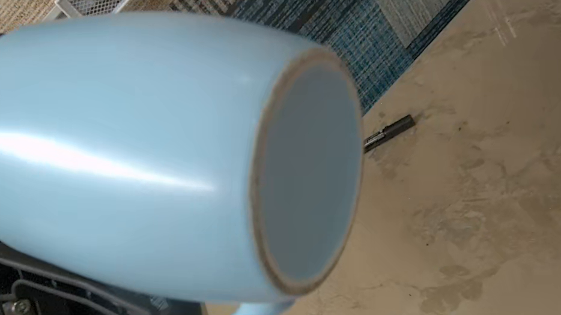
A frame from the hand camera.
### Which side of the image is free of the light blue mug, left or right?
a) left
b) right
b

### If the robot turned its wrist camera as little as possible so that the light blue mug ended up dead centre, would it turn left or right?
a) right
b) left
b

